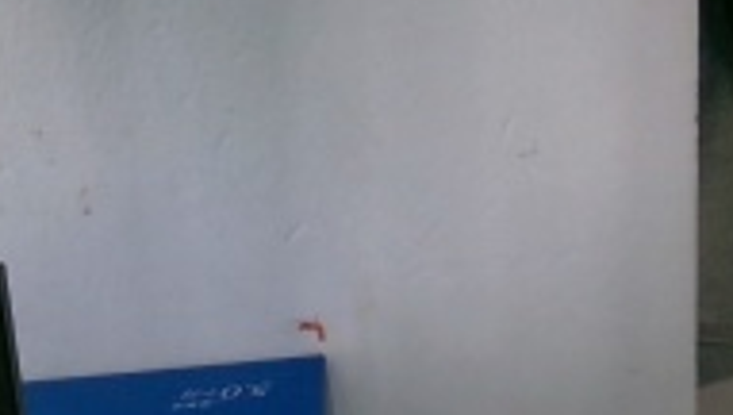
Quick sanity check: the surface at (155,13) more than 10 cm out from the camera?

Yes.

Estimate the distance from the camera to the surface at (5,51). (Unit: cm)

Around 28.6 cm.

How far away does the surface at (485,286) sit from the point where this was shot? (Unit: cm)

Around 31.1 cm.

